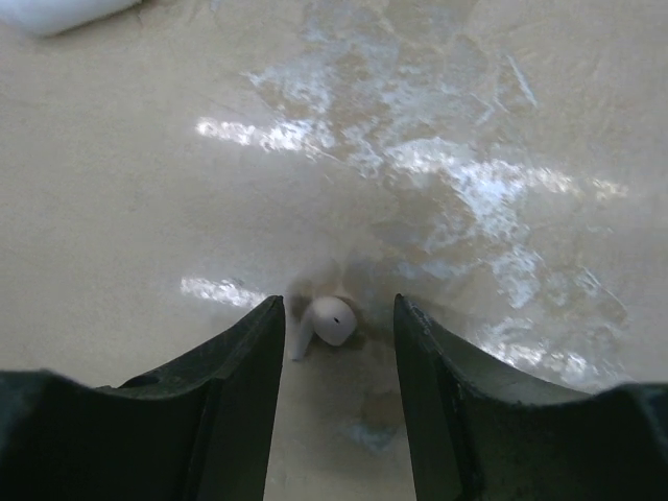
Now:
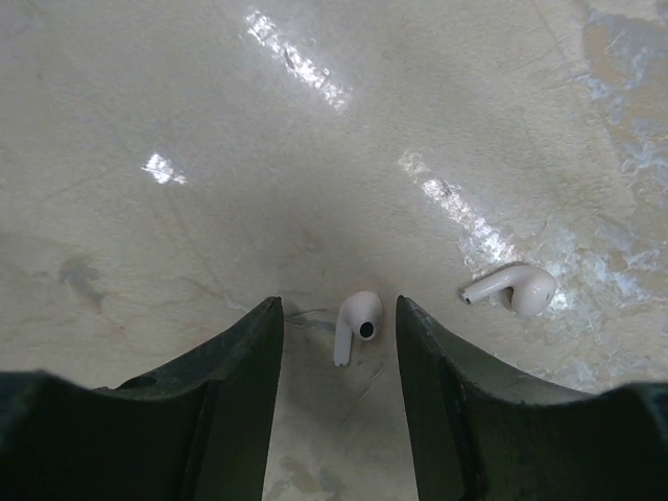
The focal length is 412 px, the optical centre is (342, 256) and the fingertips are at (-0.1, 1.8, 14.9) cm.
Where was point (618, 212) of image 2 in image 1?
[386, 214]
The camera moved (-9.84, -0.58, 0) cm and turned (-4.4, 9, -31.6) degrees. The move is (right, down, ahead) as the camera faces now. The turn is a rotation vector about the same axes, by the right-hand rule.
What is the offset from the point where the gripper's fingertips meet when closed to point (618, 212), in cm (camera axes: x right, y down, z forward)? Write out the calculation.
In image 1: (386, 214)
Lens distortion: small
Without the rotation = (386, 214) rotated by (4.4, -9, 31.6) degrees = (348, 196)
Parallax in x = 348 - 618 = -270 px
Pixels from centre = 348 - 342 = 6 px
Depth = (focal length · move right - pixels from centre · move ahead) / parallax = (412 · (-9.84) - 6 · 0) / (-270) = (-4054.08 - 0) / (-270) = -4054.08 / (-270) = 15.0 cm
Right of the camera ≈ 10.2 cm
Down from the camera ≈ -1.6 cm
Offset = (right, down, depth) - fingertips = (10.2, -1.6, 15.0) - (-0.1, 1.8, 14.9) = (10.3, -3.4, 0.1) cm
Between the fingers? no
